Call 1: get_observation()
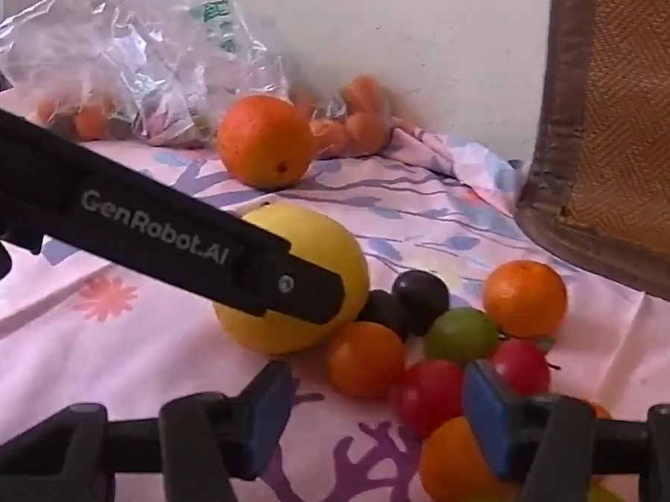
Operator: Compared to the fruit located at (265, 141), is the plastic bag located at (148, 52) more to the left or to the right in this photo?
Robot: left
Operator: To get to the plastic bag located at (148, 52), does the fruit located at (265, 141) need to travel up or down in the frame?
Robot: up
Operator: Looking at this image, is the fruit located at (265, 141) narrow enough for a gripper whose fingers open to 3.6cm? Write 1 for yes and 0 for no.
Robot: 0
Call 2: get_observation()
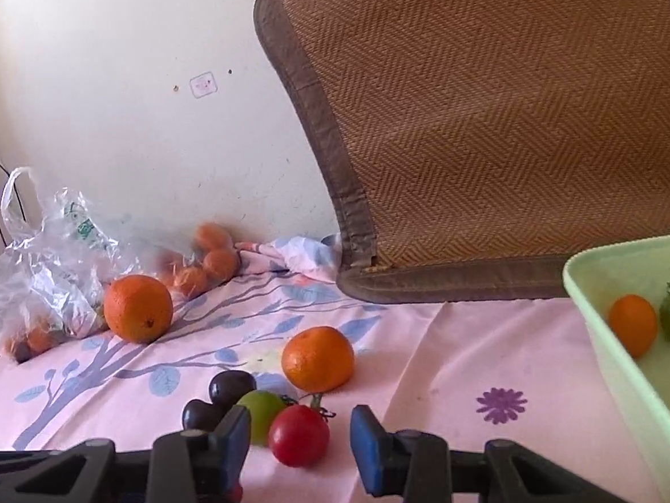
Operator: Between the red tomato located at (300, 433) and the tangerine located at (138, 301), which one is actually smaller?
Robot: red tomato
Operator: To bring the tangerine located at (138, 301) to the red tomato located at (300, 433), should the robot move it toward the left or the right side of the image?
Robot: right
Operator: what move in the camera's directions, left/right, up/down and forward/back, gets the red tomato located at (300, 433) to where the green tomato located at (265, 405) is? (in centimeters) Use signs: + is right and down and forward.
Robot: [-1.7, -0.8, +2.2]
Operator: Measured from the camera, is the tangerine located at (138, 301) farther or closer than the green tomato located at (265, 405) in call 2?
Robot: farther
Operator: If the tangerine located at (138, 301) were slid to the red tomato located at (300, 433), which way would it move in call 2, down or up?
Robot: down
